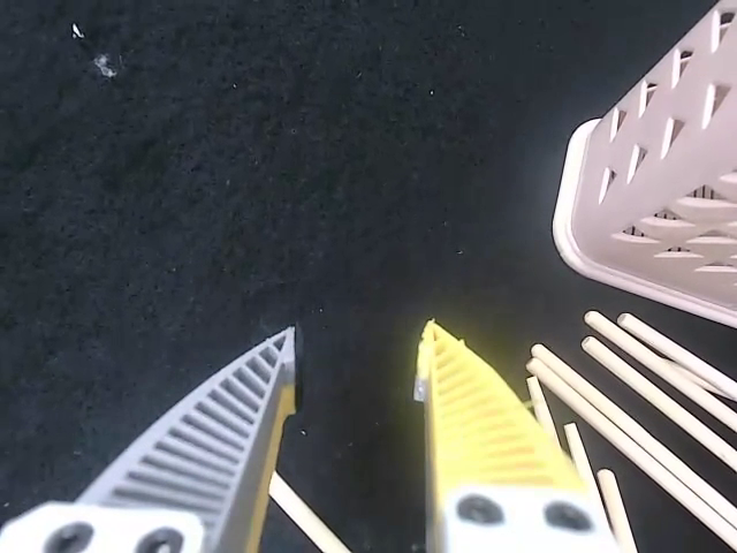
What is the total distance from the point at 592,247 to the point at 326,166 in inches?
4.08

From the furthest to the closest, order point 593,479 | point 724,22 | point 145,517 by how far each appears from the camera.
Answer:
point 593,479
point 724,22
point 145,517

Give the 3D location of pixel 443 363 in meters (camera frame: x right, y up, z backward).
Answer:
(0.020, -0.021, -0.120)

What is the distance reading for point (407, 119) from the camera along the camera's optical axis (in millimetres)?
214

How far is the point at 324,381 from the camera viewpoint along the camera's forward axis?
0.18 meters

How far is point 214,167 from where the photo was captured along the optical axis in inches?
7.64

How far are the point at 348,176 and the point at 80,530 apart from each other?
6.14 inches

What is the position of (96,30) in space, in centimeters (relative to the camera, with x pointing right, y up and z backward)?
(-10.1, 9.3, -20.5)

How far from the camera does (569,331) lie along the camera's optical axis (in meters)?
0.20

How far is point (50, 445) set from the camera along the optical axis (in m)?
0.16

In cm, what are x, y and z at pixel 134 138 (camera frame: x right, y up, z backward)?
(-8.1, 4.8, -19.3)

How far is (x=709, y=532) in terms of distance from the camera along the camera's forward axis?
0.18 m

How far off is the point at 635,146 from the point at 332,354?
121mm

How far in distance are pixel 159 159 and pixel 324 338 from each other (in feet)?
0.29

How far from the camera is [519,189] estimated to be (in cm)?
21.2

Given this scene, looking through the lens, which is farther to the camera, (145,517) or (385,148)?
(385,148)

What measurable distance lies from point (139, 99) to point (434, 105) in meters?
0.12

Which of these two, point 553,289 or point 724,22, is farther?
point 553,289

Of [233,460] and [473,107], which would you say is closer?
[233,460]

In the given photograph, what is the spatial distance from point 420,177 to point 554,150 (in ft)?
0.20

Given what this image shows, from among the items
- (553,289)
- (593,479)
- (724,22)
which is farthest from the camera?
(553,289)

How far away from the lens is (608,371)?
0.19 metres

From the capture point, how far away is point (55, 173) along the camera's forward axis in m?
0.18
